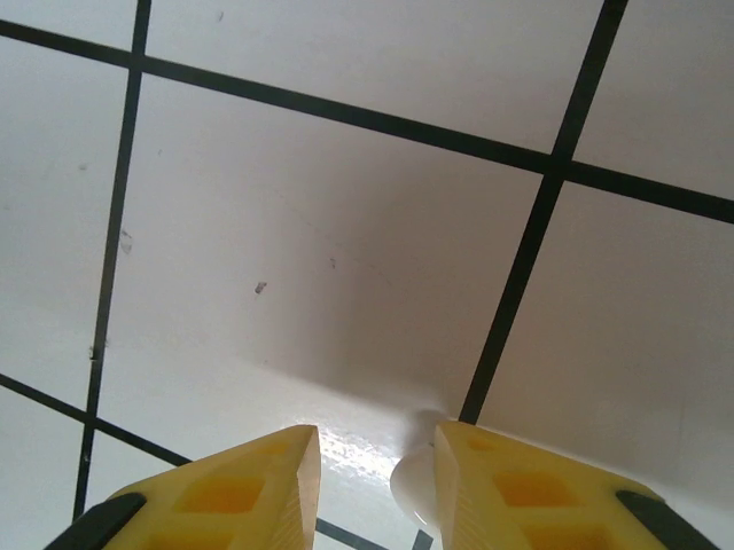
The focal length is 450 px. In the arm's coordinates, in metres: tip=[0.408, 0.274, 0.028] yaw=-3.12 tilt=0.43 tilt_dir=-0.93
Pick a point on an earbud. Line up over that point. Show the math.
Earbud: pixel (412, 490)
Where the gripper would land: (391, 419)
Gap right in the picture ~ 0.006 m
Gap up in the picture ~ -0.017 m
Picture right, in the arm's axes = (cos(yaw), sin(yaw)) = (cos(-3.12), sin(-3.12)) = (-1.000, -0.022)
Picture up, in the arm's axes = (-sin(yaw), cos(yaw)) = (0.022, -1.000)
Move = gap right * picture right + gap up * picture up = 0.006 * (-1.000, -0.022) + (-0.017) * (0.022, -1.000) = (-0.006, 0.017) m
Target = tip + move = (0.408, 0.274) + (-0.006, 0.017) = (0.402, 0.291) m
Length of the move = sqrt((-0.006)**2 + 0.017**2) = 0.018 m
Lined up before moving (within 0.02 m)? 0.018 < 0.02, so yes
